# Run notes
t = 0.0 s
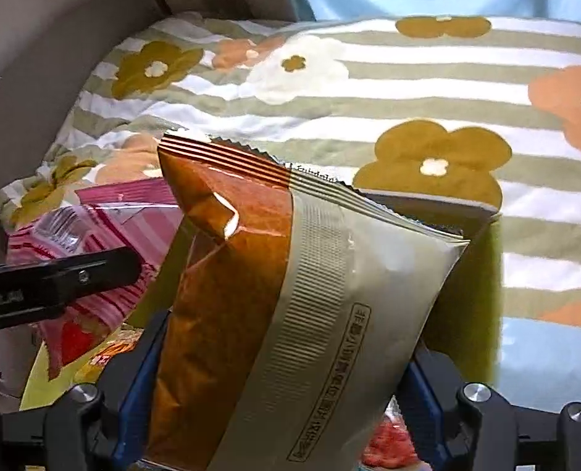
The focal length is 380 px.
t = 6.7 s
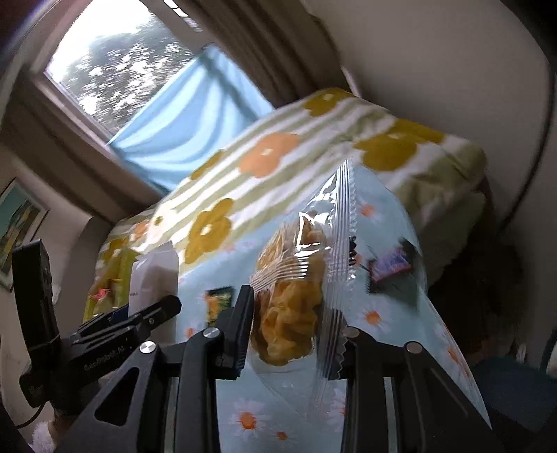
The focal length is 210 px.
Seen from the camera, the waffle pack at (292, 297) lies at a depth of 8.7 cm.
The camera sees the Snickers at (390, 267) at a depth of 18.6 cm.
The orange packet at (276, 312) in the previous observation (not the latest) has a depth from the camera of 8.4 cm.
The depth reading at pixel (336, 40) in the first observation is 94.0 cm.
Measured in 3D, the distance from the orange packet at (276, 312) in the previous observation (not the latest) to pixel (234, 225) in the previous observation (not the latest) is 2.2 cm.
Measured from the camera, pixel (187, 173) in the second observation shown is 150.9 cm away.
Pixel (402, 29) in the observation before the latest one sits 89.2 cm from the camera.
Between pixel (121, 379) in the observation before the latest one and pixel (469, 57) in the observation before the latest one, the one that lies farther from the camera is pixel (469, 57) in the observation before the latest one.
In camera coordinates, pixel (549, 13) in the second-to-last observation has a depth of 92.8 cm.
